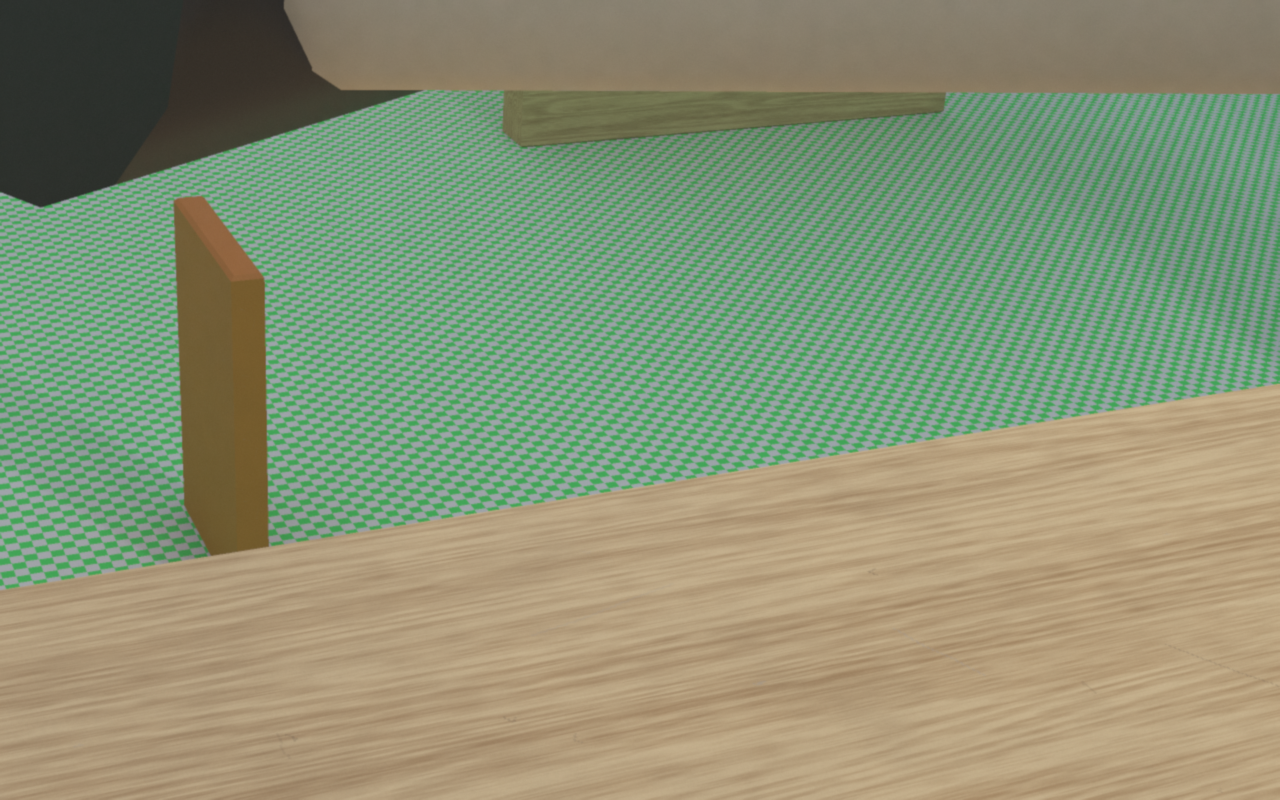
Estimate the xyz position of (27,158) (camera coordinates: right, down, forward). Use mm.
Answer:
(-97, -38, 321)

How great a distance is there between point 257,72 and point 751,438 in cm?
212.5

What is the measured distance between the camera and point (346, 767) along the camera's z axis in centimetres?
50.4

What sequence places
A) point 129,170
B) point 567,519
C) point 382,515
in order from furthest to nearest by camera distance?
point 382,515, point 567,519, point 129,170

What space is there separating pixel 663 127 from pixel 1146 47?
321.8 cm

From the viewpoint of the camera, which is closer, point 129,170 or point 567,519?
point 129,170

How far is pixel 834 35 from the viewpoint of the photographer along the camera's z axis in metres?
0.270

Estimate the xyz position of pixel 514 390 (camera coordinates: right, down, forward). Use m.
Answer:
(-0.154, -0.012, 2.503)

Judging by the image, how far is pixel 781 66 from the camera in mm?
280

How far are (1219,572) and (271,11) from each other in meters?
0.409

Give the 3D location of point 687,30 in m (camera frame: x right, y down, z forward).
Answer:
(0.007, -0.051, 0.280)

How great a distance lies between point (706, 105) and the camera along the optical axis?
3460mm

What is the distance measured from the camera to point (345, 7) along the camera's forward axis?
30.2cm

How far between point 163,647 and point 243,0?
287mm

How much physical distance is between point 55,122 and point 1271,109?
378.4 cm

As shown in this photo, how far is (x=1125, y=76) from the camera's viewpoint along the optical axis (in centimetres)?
26.1

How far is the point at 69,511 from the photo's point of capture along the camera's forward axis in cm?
216.0

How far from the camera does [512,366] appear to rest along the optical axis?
256.6 centimetres

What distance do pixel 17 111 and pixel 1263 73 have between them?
187 mm

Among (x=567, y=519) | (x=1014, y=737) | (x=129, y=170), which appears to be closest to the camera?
(x=129, y=170)

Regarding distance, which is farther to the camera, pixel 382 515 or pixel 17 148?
pixel 382 515

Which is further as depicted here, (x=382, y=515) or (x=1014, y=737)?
(x=382, y=515)

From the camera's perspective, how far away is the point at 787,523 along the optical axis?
0.633 m
